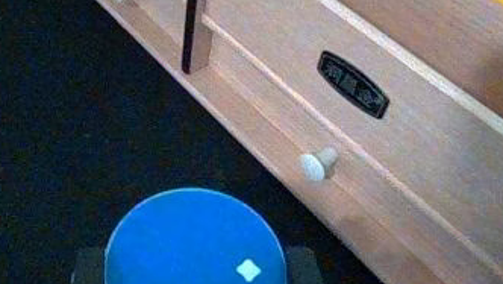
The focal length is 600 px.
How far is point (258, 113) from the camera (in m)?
0.28
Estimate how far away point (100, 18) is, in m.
0.33
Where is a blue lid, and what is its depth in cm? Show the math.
Position in the image: (193, 263)
Edge pixels: (105, 274), (285, 274)
Size in pixels = 285 - 105 = 180 px
True size: about 4.6 cm
Distance from the camera = focal length * true size / size in pixels = 600 * 4.6 / 180 = 15.3 cm
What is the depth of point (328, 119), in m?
0.23
